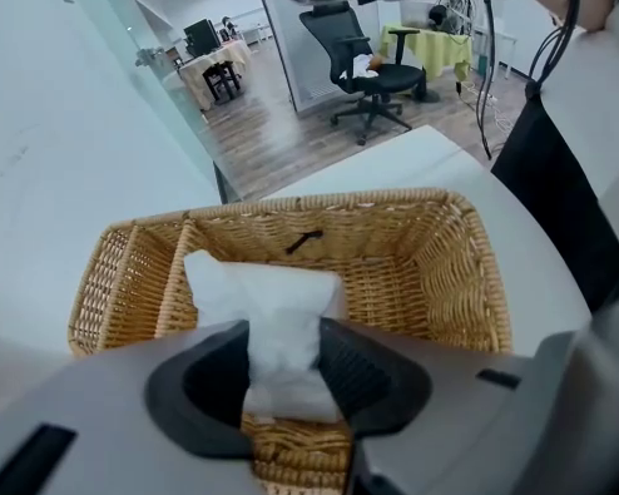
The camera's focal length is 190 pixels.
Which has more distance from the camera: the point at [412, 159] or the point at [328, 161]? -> The point at [328, 161].
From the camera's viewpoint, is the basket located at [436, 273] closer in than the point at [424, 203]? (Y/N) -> N.
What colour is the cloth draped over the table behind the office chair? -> The cloth is a light yellow-green.
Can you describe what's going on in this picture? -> A gripper is holding a soft white bundle over a woven basket that sits on a white table. Behind it is an office-like room with a wood-look floor, a black swivel chair and a couple of tables covered with cloths. Part of a person or their dark clothing, along with some hanging cables, shows at the right.
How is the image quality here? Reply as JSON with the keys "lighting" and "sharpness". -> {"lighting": "bright indoor light", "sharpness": "somewhat soft, with the gripper in the foreground blurry"}
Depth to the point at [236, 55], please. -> ~140.1cm.
